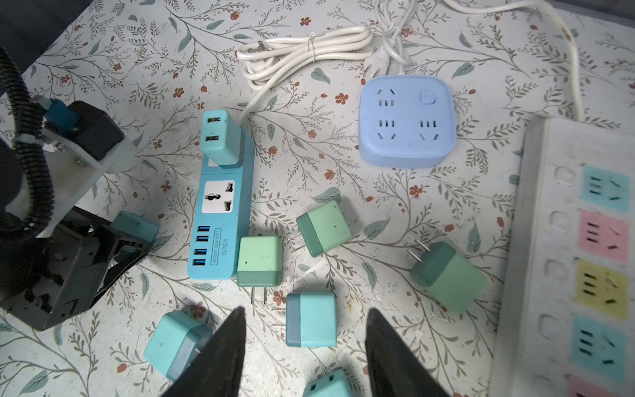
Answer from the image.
If the square blue socket block at (312, 324) had been mistakenly moved to exactly where the teal plug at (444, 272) is, which way would it need to go back in the image, right or left?
left
Turn this picture through a half turn: is the teal plug then on the right or left of it?
left
